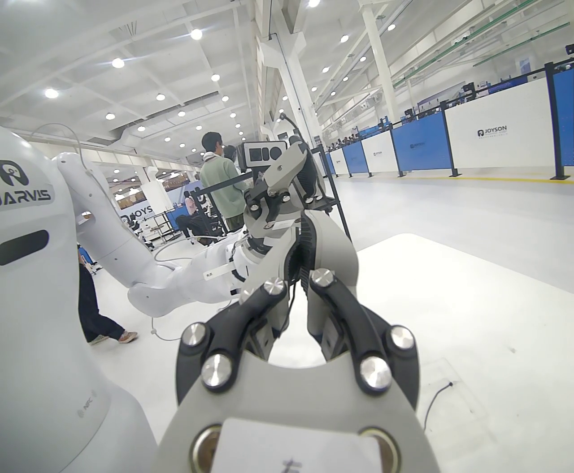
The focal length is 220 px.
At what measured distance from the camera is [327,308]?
85 millimetres

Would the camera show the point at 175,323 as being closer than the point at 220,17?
Yes

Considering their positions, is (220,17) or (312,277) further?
(220,17)

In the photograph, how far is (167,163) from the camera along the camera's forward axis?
19.166 feet

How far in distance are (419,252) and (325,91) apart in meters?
6.84

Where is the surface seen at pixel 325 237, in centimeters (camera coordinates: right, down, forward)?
(1.8, 0.5, 10.8)

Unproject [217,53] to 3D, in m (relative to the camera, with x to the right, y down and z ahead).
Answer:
(-1.474, -3.493, 4.132)

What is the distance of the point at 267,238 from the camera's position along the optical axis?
0.844 ft

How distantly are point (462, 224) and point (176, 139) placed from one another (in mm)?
6934

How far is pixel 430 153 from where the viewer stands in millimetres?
3518

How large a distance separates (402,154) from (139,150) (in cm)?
663.2

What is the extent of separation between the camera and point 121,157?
5.45 metres

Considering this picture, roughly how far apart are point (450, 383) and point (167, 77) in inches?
226.84

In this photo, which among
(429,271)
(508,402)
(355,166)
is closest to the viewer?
(508,402)

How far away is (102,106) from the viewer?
4012 millimetres

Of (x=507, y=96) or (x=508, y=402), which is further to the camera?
(x=507, y=96)

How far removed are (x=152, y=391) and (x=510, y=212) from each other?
134.51 inches

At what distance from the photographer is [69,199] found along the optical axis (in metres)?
0.29

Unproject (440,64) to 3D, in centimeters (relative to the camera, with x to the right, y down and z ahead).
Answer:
(329.8, -355.5, 442.4)

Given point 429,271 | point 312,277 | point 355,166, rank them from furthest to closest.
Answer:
point 355,166 → point 429,271 → point 312,277

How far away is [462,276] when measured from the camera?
49.7 cm

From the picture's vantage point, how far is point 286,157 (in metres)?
0.19

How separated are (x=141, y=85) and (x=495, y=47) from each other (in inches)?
267.97
